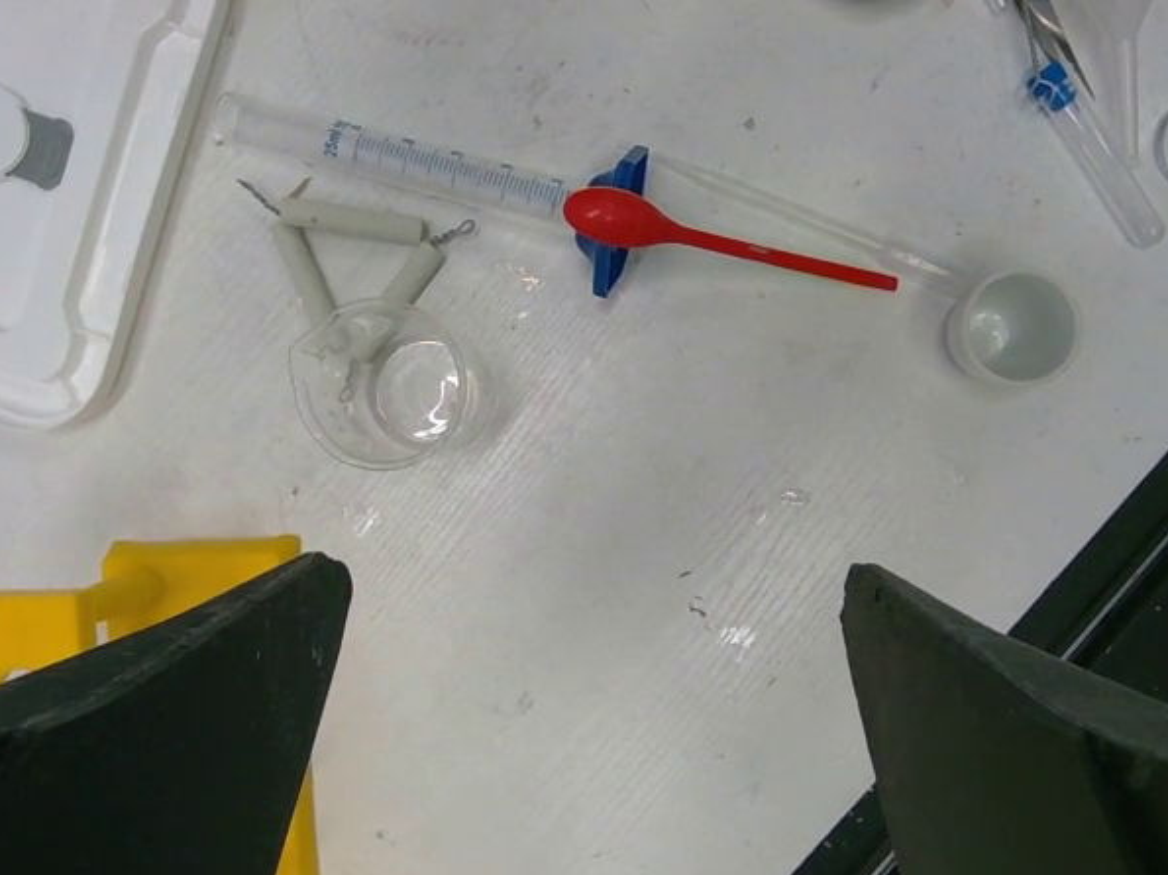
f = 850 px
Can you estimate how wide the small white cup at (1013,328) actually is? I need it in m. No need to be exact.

0.05 m

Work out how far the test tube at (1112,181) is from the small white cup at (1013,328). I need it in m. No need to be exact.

0.07 m

